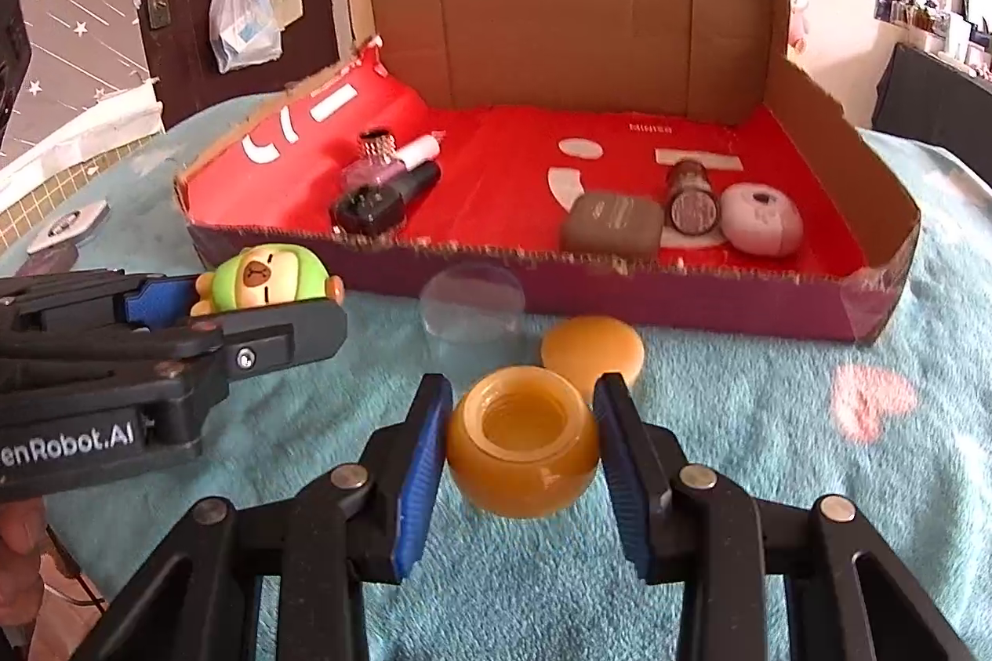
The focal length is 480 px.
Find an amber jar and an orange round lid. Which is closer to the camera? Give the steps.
Amber jar: pixel (517, 415), depth ≈ 11.0 cm
Orange round lid: pixel (582, 349), depth ≈ 17.1 cm
Compare the depths: 11.0 < 17.1
Closer to the camera: amber jar
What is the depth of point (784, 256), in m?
0.22
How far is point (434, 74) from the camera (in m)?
0.41
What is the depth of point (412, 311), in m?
0.21
